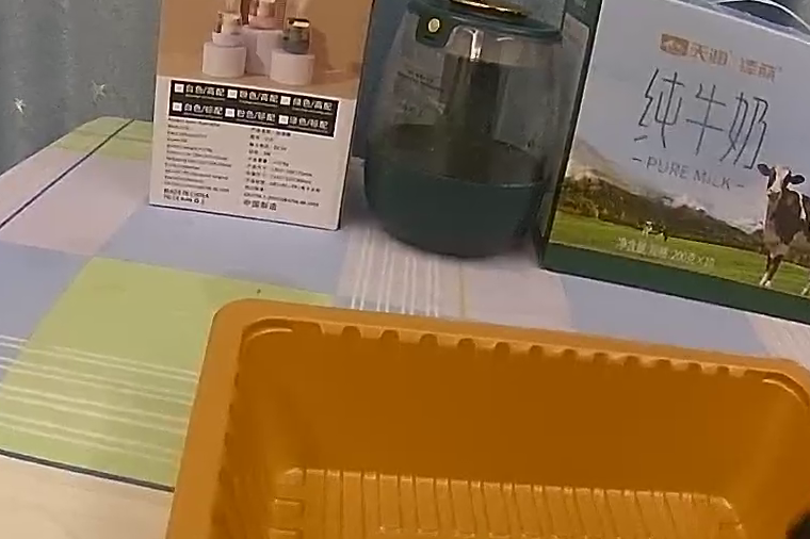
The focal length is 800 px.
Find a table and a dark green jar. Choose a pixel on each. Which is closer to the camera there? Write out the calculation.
Table: pixel (0, 361), depth ≈ 36.8 cm
Dark green jar: pixel (464, 125), depth ≈ 47.0 cm
Depths: 36.8 < 47.0
Closer: table
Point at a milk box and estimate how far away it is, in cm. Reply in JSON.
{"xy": [735, 159], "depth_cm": 46.3}
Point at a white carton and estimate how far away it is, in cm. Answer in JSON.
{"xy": [261, 79], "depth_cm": 47.9}
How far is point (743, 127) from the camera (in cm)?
45.1
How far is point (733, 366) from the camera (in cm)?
31.7
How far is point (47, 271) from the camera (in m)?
0.442
